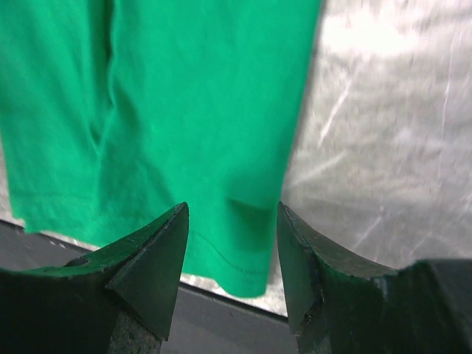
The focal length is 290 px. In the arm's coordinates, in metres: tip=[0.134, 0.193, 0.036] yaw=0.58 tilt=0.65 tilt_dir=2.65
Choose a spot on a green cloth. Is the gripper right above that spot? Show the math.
Green cloth: at (143, 106)
Where the gripper would land: (246, 195)
Offset right in the picture ≈ -0.067 m
Offset up in the picture ≈ 0.050 m
Picture right, in the arm's axes = (cos(yaw), sin(yaw)) = (cos(0.58), sin(0.58)) = (0.836, 0.548)
Picture up, in the arm's axes = (-sin(yaw), cos(yaw)) = (-0.548, 0.836)
Move = offset right * picture right + offset up * picture up = -0.067 * (0.836, 0.548) + 0.050 * (-0.548, 0.836) = (-0.083, 0.005) m
Goal = tip + move = (0.134, 0.193) + (-0.083, 0.005) = (0.051, 0.198) m
Distance to move = sqrt((-0.083)^2 + 0.005^2) = 0.083 m
Lined up (within 0.02 m)? 0.083 >= 0.02, so no
